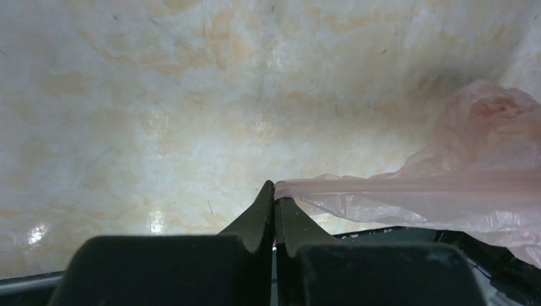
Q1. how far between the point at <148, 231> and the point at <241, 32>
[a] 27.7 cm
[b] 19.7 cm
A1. b

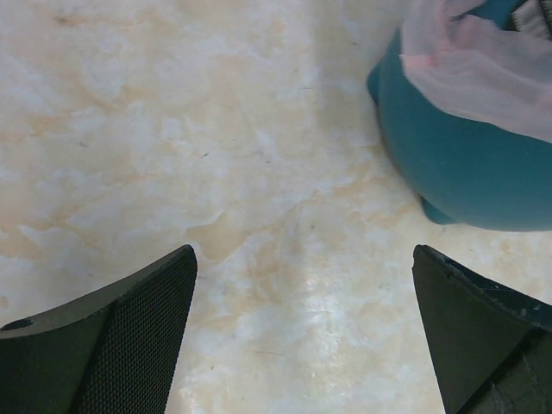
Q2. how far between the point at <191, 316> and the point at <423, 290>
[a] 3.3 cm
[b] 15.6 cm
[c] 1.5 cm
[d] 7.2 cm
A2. b

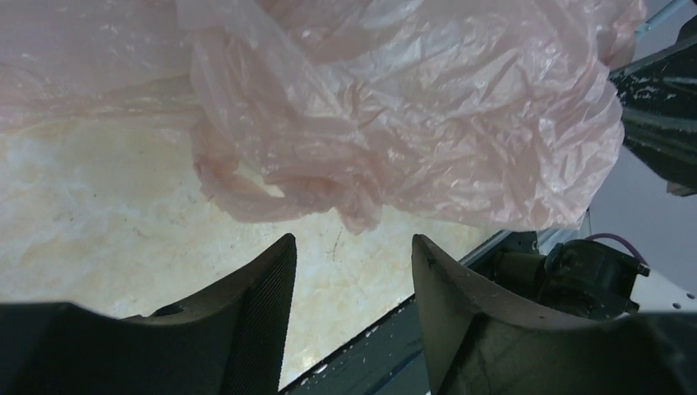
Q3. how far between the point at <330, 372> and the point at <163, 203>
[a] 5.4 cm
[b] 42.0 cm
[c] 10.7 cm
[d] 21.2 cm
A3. d

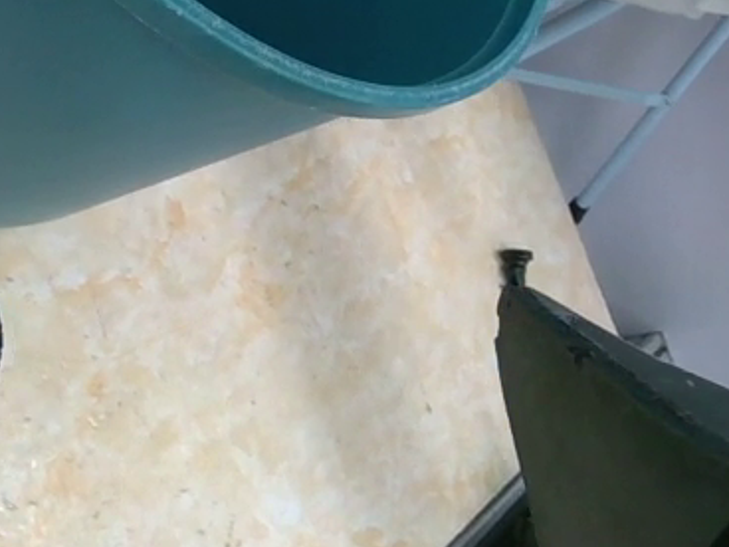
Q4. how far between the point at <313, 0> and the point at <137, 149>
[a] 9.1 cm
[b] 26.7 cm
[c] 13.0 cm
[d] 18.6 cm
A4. c

